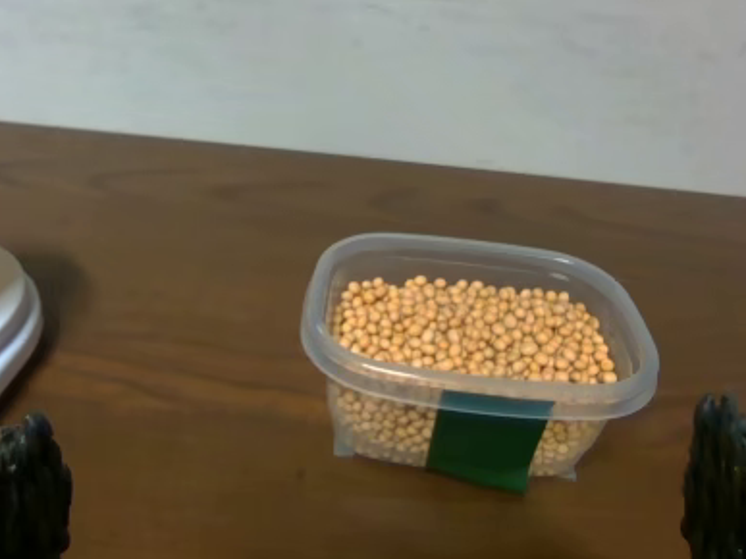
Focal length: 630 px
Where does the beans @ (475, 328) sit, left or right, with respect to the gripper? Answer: right
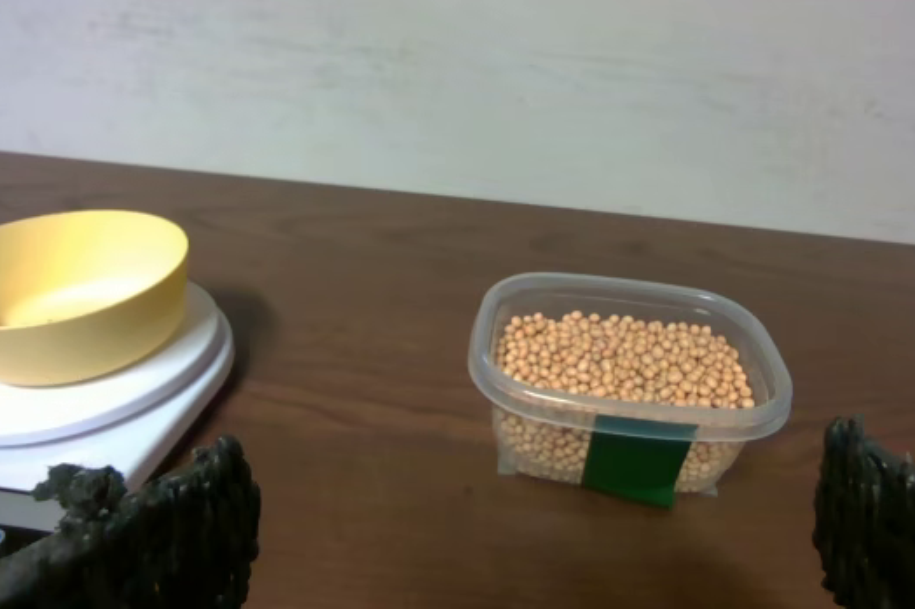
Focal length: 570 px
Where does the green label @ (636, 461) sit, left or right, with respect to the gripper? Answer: right
